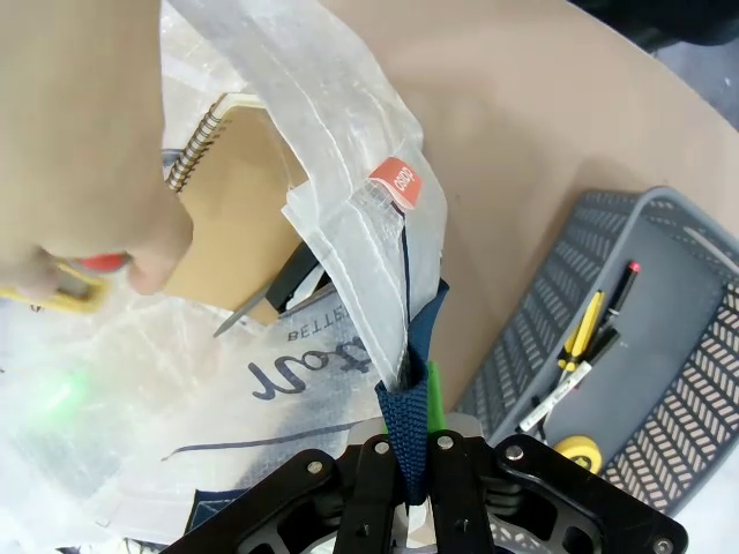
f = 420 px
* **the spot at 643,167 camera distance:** 0.300 m
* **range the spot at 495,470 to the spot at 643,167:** 0.334 m
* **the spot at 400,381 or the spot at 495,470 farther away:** the spot at 400,381
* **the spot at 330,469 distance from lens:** 0.092 m
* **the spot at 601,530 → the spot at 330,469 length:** 0.061 m
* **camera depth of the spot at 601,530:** 0.064 m
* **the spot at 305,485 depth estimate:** 0.087 m
